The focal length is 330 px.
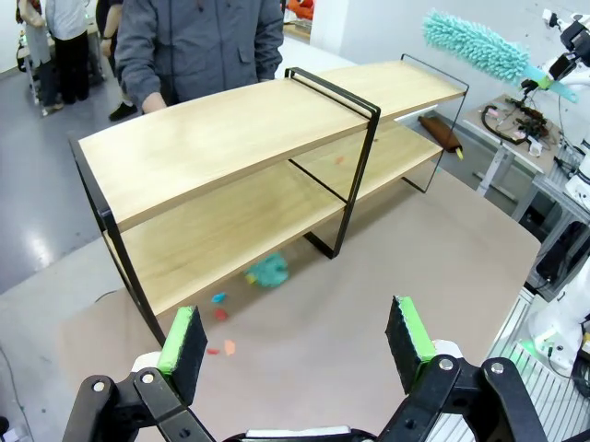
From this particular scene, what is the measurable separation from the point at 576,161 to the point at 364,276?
2.173 m

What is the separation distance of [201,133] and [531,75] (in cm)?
67.5

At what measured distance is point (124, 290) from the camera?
2.020 ft

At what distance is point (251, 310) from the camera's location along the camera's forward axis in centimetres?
62.6

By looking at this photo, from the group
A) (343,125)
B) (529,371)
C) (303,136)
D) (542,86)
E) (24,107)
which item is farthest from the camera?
(24,107)

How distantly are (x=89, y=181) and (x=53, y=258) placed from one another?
182.0cm

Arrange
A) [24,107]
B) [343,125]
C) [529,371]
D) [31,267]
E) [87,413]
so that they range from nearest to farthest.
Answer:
[87,413] → [343,125] → [529,371] → [31,267] → [24,107]

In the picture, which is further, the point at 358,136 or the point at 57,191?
the point at 57,191

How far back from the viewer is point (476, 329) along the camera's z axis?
63.8 cm

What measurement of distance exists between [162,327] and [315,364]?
0.957 ft

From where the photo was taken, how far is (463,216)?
894 millimetres

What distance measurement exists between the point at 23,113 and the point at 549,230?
5233mm

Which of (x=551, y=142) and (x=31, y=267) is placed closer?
(x=31, y=267)

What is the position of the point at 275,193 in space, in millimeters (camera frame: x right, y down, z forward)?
(-37, -60, 623)

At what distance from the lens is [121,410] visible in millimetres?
83

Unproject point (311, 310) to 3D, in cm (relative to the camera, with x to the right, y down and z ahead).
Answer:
(3.2, 16.6, 64.0)

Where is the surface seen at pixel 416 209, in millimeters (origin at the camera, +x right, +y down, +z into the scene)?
(339, -46, 893)

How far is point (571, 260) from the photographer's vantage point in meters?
1.701

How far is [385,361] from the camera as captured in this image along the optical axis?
57.7 centimetres

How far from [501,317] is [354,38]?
1953mm

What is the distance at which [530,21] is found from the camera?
2.014 metres

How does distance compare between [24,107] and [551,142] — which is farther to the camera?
[24,107]

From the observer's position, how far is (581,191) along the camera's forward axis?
135.5 centimetres
